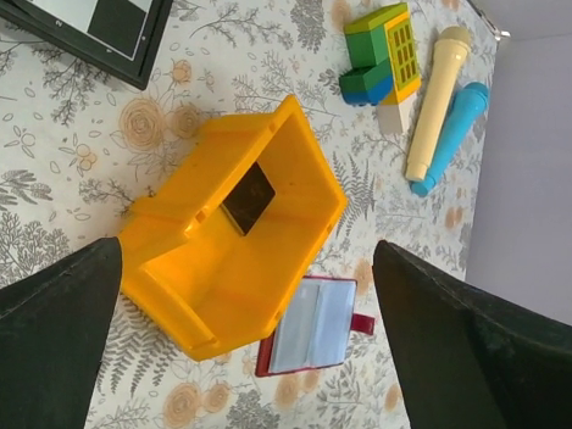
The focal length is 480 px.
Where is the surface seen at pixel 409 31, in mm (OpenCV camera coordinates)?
(149, -222, 578)

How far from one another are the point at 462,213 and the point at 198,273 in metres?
0.605

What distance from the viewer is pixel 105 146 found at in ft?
1.067

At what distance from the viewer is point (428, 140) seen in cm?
66.7

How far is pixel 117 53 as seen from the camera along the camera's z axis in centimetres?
30.1

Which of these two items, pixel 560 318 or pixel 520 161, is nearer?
pixel 560 318

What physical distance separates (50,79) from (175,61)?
10.2 centimetres

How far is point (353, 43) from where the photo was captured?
53.2cm

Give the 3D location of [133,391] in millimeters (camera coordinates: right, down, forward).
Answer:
(-118, 137, 367)

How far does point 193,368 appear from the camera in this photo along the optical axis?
41.3 centimetres

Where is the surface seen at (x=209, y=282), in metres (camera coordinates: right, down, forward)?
(-0.066, 0.058, 0.411)

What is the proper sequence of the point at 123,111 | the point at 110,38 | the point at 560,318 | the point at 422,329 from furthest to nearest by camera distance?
1. the point at 560,318
2. the point at 123,111
3. the point at 110,38
4. the point at 422,329

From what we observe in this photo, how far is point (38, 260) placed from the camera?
29.8 cm

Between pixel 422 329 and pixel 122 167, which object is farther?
pixel 122 167

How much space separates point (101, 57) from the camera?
29.3 cm

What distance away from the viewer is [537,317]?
0.092 metres

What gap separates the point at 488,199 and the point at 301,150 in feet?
2.205

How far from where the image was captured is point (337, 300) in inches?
22.11

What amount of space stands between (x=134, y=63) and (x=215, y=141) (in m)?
0.086

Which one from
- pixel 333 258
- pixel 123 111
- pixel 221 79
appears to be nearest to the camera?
pixel 123 111

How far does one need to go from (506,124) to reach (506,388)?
0.975 meters

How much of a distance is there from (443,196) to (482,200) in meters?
0.201

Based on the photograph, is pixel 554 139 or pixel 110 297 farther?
pixel 554 139
